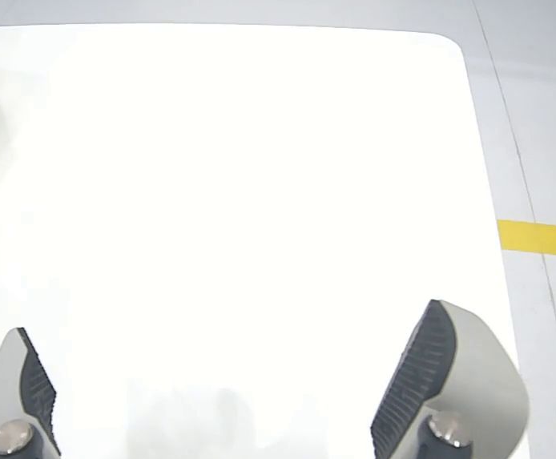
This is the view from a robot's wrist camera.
What's the camera depth reading for pixel x=499, y=136, in centimeters?
about 132.7 centimeters
By how much does the camera's distance to pixel x=280, y=3 exceed its distance to pixel x=369, y=388, in centimeters?
about 148.8 centimeters
Checking: how far is pixel x=510, y=199 from my camera right now, in centimeters?
about 118.0 centimeters
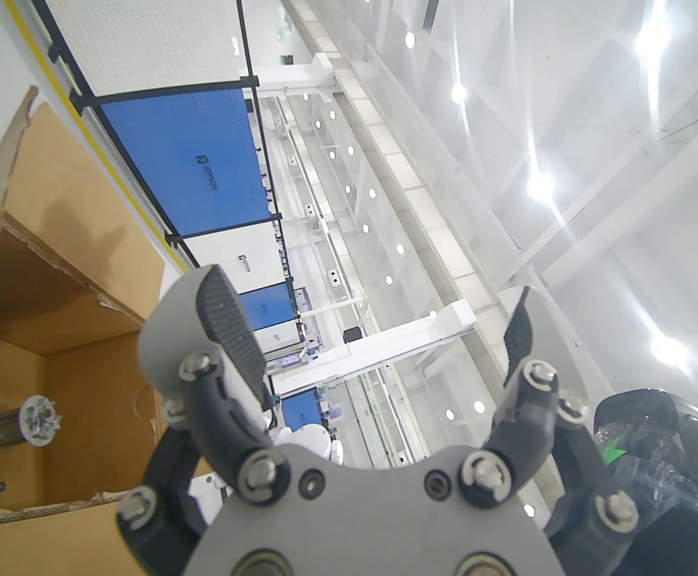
What's the camera depth reading for pixel x=324, y=109, in centimeters?
about 810.1 centimeters
By how much does the camera's distance to pixel x=399, y=139 exceed its distance to pixel x=478, y=293, in centimeters?
about 111.6 centimeters
Checking: how far is pixel x=207, y=60 from my camera right now, in centimeters?
about 190.1 centimeters
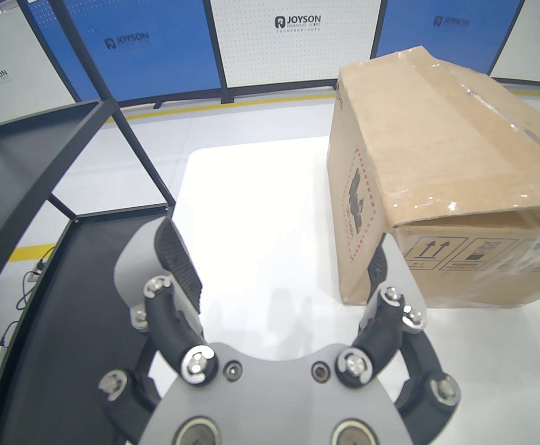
What's the camera depth reading for pixel x=134, y=121, in centimeters?
about 203.3 centimeters
By how much does the camera's distance to pixel x=91, y=118 exceed its distance to pixel x=207, y=262, in centimeters?
about 8.5 centimeters
Checking: how far is pixel x=486, y=148 from my camera right now, in centimeters?
about 14.1 centimeters
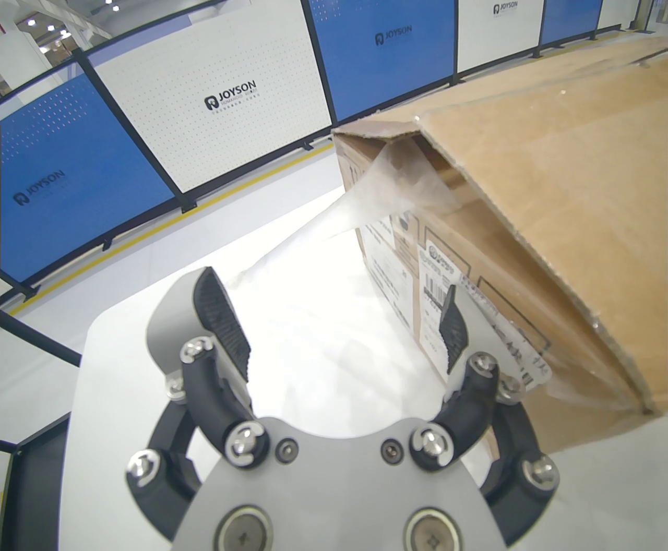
What's the camera depth reading for pixel x=277, y=87, in centimeters?
about 189.2 centimeters
Checking: how far is pixel x=128, y=39 from my camera right now, in centimeters?
about 137.3 centimeters
